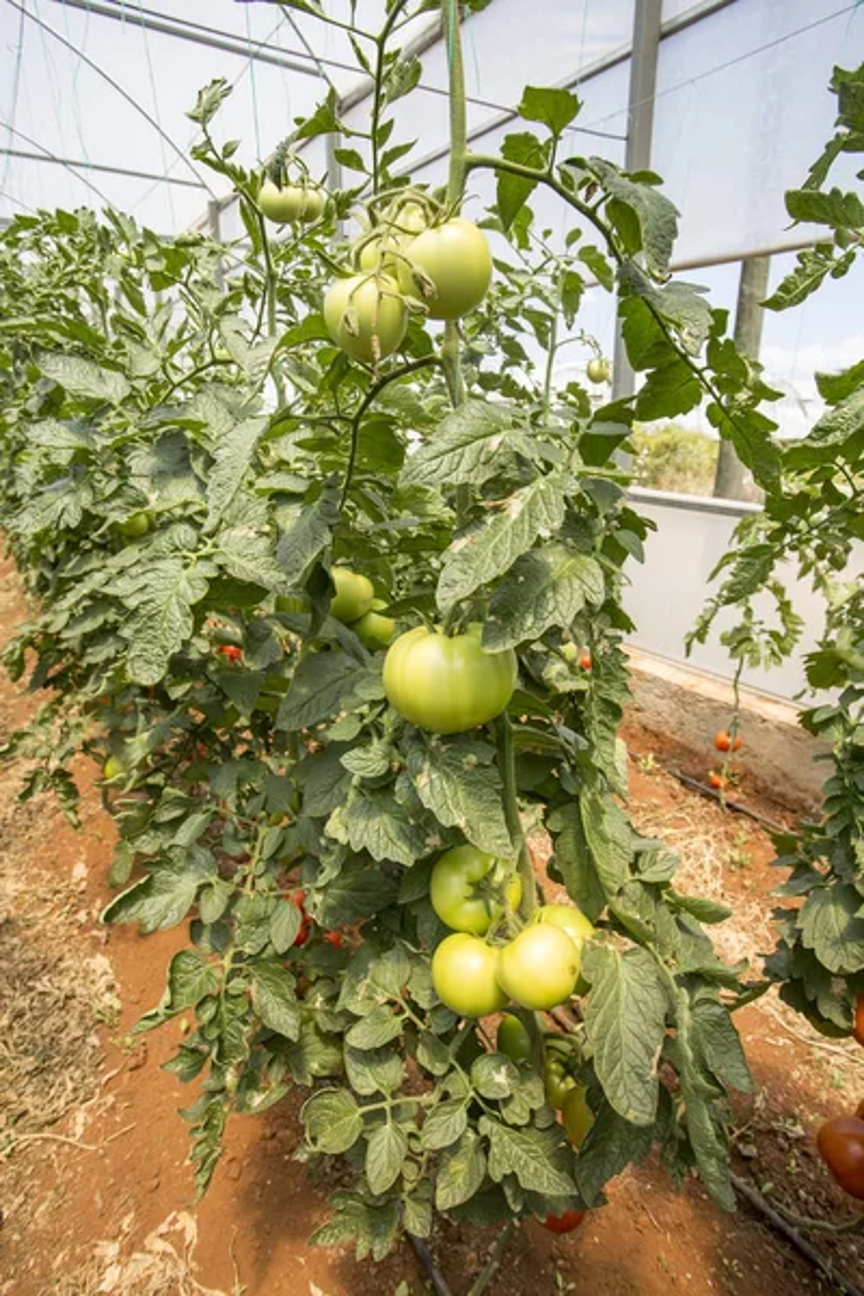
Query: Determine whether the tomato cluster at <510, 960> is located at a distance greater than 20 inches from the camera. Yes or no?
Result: yes
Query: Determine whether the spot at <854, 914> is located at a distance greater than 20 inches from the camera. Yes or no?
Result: yes
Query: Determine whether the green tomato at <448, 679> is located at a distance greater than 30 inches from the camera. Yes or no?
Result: no
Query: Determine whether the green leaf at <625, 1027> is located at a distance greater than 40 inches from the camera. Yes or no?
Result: no
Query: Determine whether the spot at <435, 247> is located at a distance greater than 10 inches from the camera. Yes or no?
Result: yes
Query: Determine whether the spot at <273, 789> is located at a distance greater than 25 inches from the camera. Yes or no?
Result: yes
